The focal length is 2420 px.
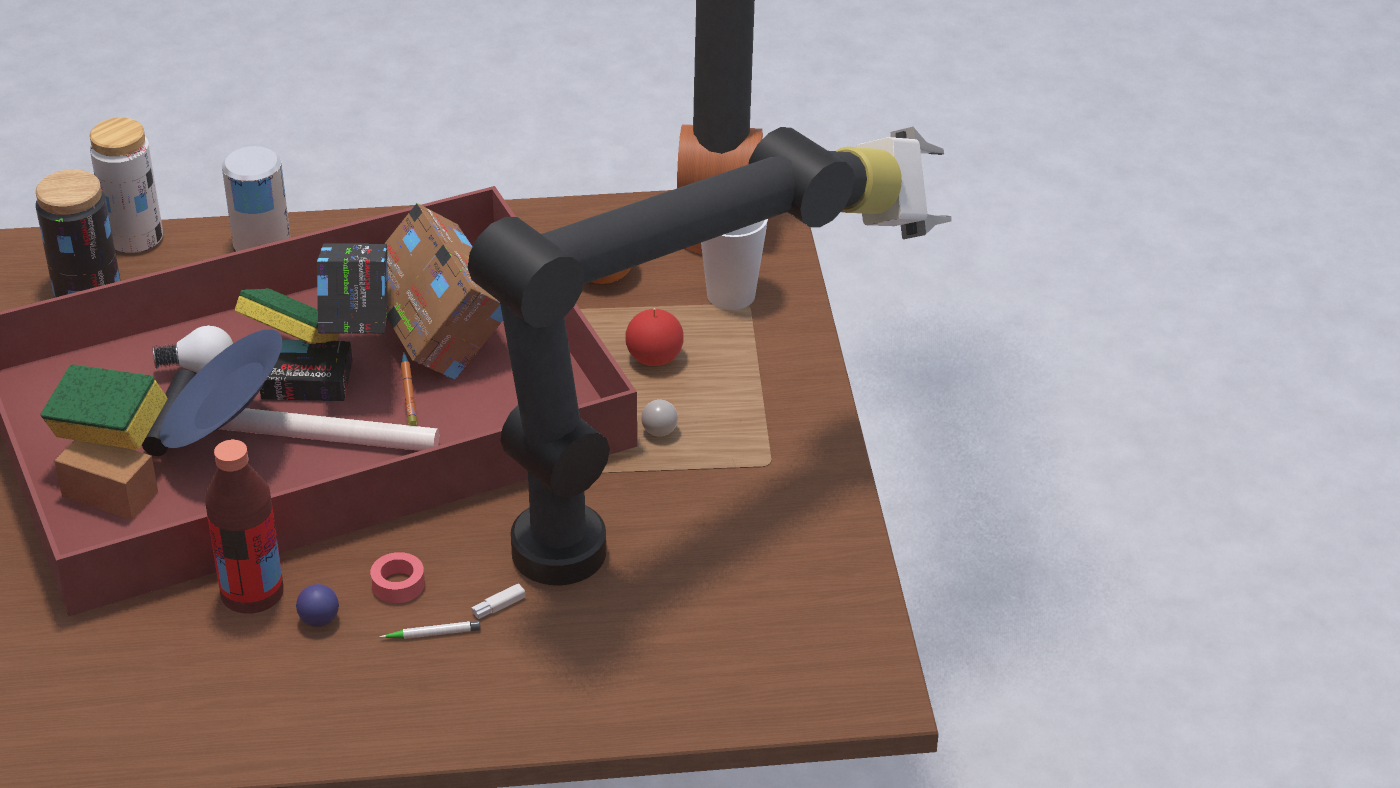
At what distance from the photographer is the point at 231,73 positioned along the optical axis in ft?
15.282

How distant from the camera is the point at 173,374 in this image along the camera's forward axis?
8.547ft

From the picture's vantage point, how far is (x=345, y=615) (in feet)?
7.665

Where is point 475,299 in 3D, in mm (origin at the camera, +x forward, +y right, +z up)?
(2547, -237, 100)

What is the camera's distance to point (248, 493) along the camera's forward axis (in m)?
2.254

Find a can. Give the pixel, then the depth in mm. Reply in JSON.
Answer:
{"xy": [255, 197], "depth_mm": 2701}

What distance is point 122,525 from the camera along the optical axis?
2.424 metres

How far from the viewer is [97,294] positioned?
2.603 meters

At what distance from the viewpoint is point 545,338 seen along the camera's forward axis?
2.178 m

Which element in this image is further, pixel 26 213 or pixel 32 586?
pixel 26 213

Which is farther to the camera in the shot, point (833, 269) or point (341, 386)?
point (833, 269)

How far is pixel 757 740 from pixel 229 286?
0.852 m

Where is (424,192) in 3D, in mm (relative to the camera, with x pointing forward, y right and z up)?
(4364, -498, 364)

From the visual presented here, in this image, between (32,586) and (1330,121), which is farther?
(1330,121)

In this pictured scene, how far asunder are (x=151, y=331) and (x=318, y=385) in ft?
0.762

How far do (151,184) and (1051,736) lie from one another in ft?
4.831

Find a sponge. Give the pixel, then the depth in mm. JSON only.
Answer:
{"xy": [104, 406], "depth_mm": 2414}

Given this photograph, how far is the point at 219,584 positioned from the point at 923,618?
1.463m

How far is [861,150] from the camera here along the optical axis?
2.400m
